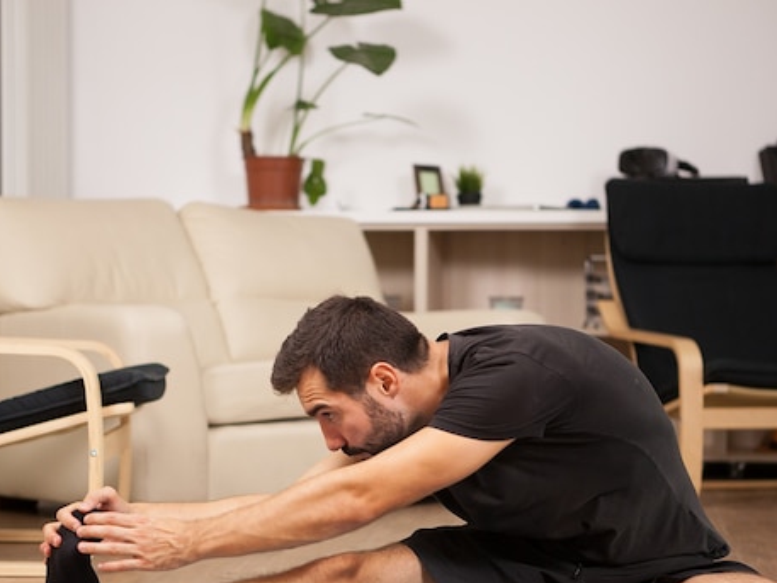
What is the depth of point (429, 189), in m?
5.742
